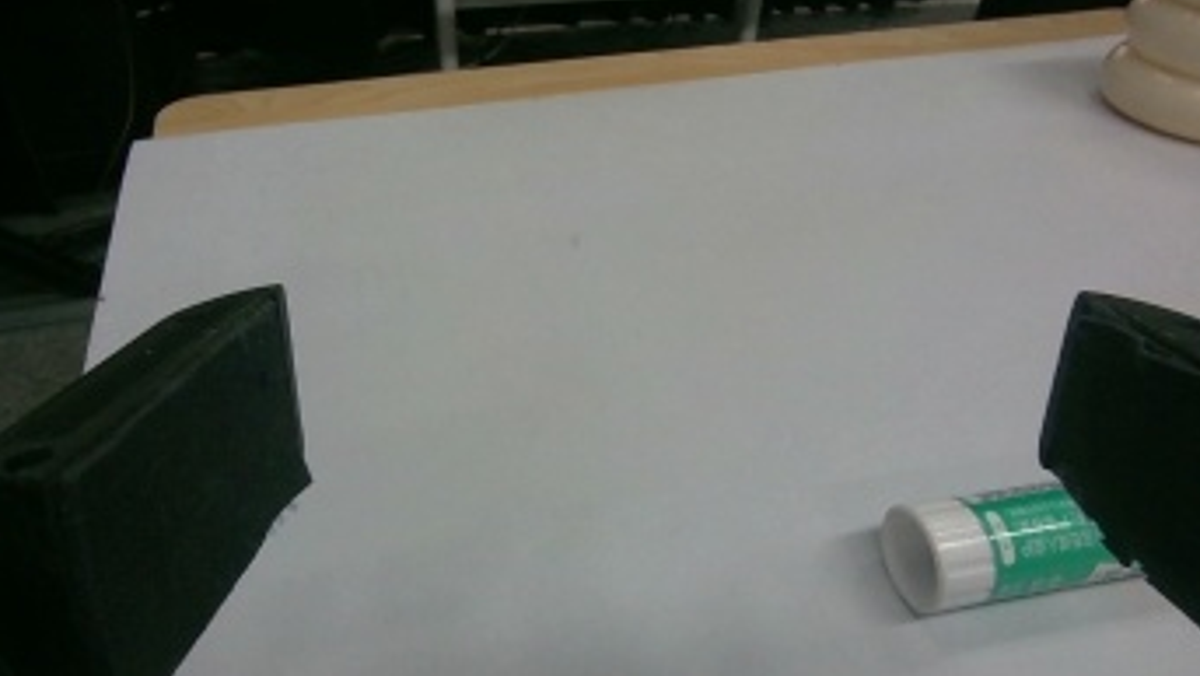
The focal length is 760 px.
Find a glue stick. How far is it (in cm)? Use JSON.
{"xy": [981, 548], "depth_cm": 17.8}
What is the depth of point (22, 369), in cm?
110.2
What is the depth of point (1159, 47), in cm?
40.8
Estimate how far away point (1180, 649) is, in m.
0.184
